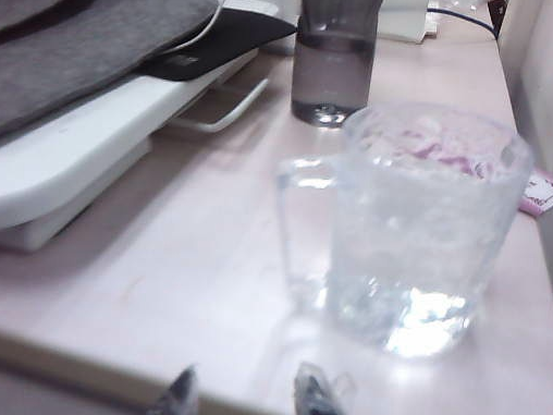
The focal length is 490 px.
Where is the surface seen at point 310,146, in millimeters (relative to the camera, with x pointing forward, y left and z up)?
(398, -28, 50)

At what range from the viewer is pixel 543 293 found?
267 mm

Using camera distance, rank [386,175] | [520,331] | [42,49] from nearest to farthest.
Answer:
1. [386,175]
2. [520,331]
3. [42,49]

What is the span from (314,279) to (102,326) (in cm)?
10.8

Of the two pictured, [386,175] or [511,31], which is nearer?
[386,175]

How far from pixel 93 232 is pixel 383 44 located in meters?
0.496

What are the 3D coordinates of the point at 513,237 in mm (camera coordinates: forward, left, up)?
(308, -149, -19)

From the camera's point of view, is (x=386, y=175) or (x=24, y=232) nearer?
(x=386, y=175)

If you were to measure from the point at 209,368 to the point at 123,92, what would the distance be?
0.188m

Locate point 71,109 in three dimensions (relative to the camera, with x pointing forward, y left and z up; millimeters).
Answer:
(292, 119, 57)

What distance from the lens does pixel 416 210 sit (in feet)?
0.609

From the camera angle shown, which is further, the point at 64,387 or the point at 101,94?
the point at 101,94

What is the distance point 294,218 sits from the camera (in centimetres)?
31.5

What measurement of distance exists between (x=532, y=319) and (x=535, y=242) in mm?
71

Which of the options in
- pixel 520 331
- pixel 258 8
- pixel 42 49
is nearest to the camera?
pixel 520 331

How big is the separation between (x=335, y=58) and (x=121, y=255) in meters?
0.232

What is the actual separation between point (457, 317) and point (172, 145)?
9.84 inches

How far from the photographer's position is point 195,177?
35.1 centimetres

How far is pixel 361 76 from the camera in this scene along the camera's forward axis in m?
0.412

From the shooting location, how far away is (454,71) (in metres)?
0.571

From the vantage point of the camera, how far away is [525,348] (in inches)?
9.31

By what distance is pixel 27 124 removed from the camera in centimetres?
27.1

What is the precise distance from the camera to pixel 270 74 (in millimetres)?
532
